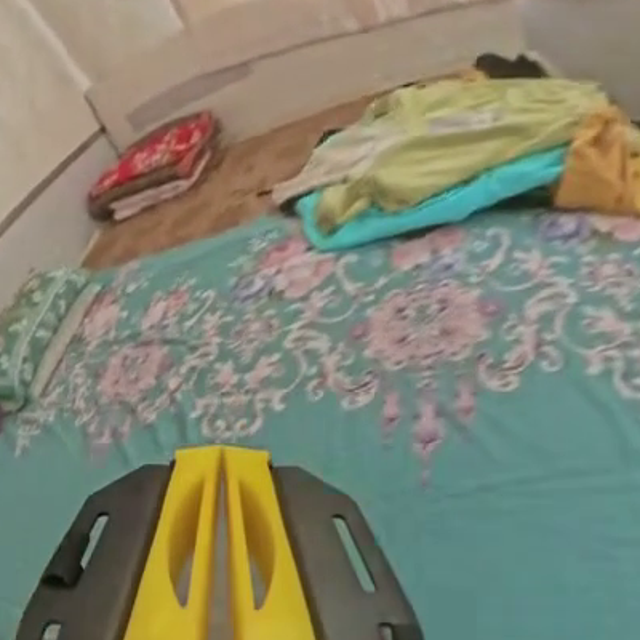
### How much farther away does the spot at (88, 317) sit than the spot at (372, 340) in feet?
1.8

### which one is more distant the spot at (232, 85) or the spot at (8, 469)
spot at (232, 85)

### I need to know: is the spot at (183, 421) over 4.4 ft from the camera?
no

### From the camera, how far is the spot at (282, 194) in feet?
4.2

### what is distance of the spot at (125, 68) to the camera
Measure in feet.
6.4

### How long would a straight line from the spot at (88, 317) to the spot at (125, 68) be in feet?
4.6

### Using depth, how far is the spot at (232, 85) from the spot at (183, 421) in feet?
5.6

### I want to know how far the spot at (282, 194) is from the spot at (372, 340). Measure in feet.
2.2

